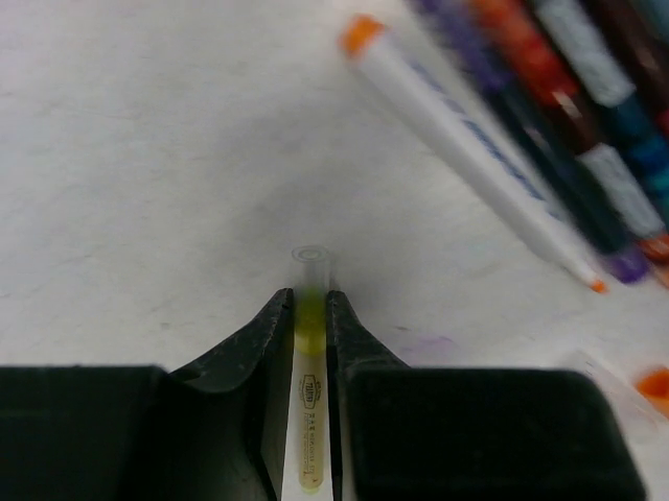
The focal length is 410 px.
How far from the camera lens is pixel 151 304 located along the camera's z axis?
165 millimetres

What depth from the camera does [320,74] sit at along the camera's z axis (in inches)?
4.76

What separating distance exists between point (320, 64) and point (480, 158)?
0.176 feet

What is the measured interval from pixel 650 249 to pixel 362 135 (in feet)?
0.30

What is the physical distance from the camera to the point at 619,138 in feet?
0.36

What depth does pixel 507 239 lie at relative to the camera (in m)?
0.13

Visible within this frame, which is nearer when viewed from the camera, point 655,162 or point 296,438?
point 655,162

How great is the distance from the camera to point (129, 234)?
6.01 inches

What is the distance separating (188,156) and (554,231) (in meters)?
0.12

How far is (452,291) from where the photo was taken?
0.14 meters

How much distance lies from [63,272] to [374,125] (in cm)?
13.6

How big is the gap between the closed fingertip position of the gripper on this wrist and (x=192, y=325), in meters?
0.05

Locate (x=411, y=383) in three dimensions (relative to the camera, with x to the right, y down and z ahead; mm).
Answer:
(7, 11, 34)

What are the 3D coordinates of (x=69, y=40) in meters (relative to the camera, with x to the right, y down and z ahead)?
(-0.080, -0.067, 0.127)

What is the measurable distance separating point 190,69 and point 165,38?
0.01m

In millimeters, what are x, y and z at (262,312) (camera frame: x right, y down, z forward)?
(-18, 17, 119)

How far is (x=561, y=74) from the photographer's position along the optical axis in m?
0.11

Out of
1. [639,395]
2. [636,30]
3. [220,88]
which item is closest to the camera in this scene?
[636,30]

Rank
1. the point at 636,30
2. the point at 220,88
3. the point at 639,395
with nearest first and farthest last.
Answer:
the point at 636,30 → the point at 220,88 → the point at 639,395

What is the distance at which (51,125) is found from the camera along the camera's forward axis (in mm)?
139

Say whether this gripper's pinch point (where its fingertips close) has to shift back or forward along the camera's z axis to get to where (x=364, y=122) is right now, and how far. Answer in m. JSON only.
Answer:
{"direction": "back", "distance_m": 0.025}

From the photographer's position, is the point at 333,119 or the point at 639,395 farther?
the point at 639,395

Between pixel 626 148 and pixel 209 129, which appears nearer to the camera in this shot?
pixel 626 148

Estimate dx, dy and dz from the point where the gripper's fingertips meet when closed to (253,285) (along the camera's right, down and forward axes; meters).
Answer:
(-0.022, -0.005, 0.005)

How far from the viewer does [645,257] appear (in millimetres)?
124

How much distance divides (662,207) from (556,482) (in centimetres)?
12.3

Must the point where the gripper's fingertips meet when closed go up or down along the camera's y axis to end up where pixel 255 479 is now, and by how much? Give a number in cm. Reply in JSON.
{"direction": "down", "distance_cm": 2.5}
